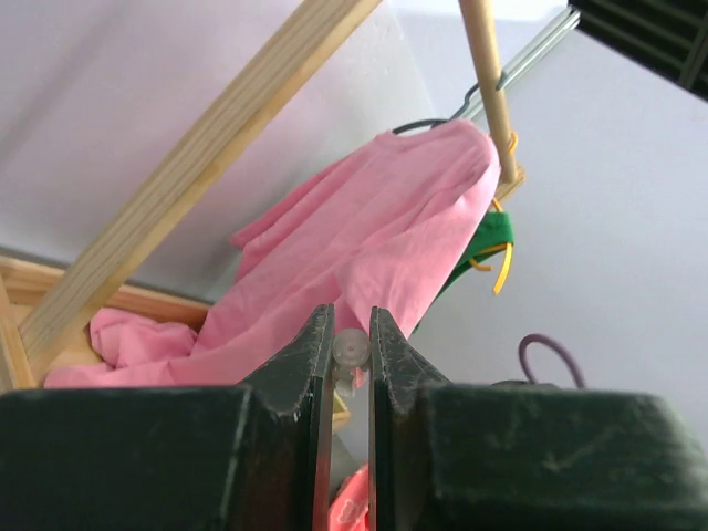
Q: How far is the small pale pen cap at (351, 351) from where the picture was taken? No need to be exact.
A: 0.12m
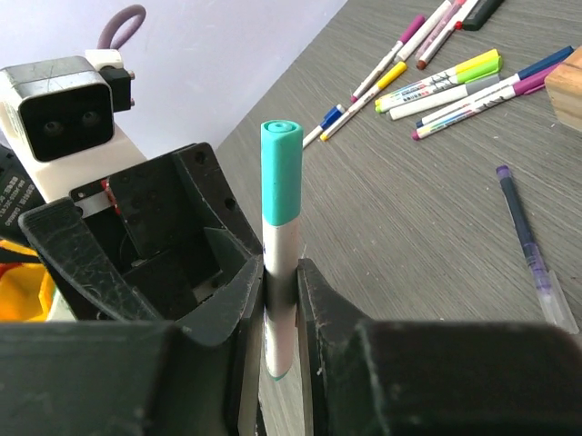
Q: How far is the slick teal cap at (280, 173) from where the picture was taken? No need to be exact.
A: 0.10m
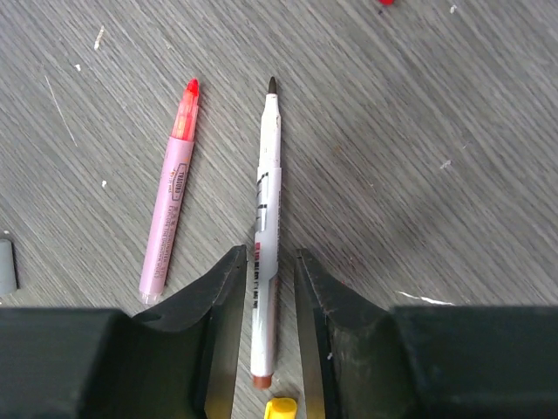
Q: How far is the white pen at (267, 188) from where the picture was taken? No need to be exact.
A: 0.14m
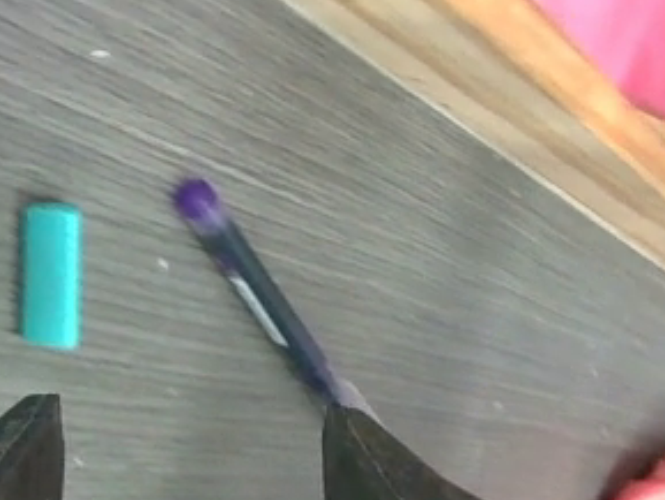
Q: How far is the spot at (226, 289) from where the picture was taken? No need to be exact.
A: 0.24m
